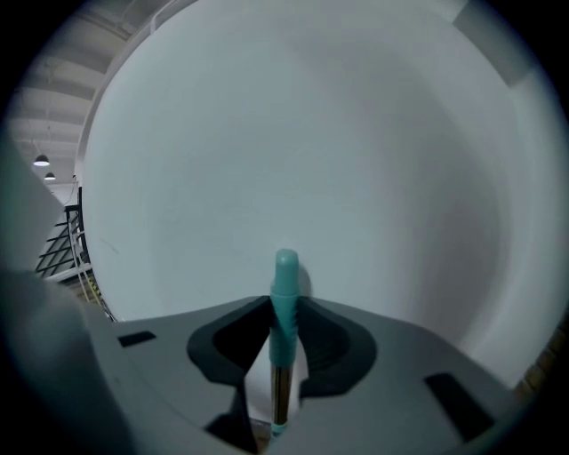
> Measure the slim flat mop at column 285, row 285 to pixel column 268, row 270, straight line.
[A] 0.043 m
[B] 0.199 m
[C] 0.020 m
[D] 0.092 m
C
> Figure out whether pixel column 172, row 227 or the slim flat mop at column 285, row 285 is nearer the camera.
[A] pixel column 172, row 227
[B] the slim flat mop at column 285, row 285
B
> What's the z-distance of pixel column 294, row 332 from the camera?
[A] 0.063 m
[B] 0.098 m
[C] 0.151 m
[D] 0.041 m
B
